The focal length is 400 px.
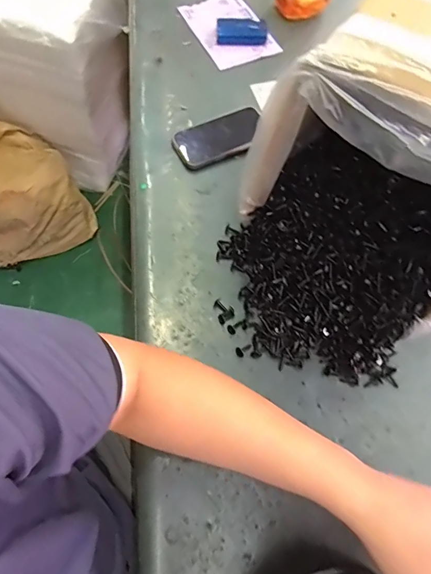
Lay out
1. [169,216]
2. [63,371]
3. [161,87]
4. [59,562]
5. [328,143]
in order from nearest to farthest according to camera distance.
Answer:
[63,371] → [59,562] → [328,143] → [169,216] → [161,87]

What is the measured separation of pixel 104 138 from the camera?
1.291 metres

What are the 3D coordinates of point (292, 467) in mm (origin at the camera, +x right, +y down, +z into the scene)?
(64, 152, 352)

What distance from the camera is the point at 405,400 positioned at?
49.8 centimetres

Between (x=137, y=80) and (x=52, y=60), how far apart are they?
41.7 centimetres

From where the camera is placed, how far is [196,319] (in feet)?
1.667

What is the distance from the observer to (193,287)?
0.526 m

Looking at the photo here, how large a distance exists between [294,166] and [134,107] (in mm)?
321

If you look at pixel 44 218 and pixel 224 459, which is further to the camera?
pixel 44 218

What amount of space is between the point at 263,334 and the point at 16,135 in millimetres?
1074

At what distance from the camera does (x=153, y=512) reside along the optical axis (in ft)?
1.378

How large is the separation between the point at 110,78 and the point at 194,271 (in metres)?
0.865

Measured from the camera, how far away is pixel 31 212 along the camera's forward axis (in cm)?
114.5

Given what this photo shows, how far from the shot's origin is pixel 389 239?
1.569 feet

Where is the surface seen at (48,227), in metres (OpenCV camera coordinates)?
(-0.543, -0.194, 1.233)

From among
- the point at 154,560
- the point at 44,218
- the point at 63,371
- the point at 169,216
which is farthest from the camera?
the point at 44,218

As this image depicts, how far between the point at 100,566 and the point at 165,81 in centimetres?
69.1

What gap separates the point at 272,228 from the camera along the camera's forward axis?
1.713 ft

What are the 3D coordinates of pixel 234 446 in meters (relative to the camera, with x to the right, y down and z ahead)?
(0.015, 0.138, 0.355)

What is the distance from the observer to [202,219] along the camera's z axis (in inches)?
22.37

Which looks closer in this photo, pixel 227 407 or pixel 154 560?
pixel 227 407

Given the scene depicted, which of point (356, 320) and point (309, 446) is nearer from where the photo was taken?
point (309, 446)

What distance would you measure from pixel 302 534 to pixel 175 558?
5.14 inches
